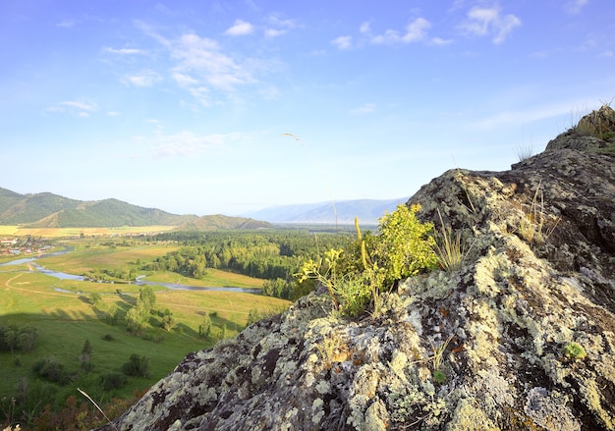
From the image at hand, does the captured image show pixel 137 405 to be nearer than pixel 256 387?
No

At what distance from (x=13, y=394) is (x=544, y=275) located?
6700cm

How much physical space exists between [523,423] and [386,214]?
3153 millimetres

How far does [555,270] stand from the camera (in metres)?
4.54

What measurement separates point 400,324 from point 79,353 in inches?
3340

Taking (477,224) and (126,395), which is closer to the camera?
(477,224)

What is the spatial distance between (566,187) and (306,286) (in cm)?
573

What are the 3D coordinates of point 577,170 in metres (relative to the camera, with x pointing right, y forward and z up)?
(5.54, 6.93, 0.93)

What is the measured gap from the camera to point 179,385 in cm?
599

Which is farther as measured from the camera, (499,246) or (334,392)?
(499,246)

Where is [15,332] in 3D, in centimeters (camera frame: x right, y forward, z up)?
(-6021, 6956, -2408)

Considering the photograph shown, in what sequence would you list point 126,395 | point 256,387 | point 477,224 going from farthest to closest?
point 126,395 > point 477,224 > point 256,387

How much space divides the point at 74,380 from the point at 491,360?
238 ft

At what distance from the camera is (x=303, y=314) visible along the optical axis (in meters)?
5.90

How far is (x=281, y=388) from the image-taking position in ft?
12.7

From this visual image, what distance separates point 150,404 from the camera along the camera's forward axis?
18.8 feet

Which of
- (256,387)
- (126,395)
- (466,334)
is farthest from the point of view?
(126,395)

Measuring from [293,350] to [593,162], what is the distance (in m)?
7.53

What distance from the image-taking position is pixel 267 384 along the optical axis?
4.50 meters

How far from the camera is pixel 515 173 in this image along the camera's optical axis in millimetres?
7023

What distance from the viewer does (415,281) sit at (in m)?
4.91

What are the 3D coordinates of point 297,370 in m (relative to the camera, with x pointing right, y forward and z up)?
(-0.12, 3.97, -1.82)

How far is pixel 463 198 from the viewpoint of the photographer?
6.30 m
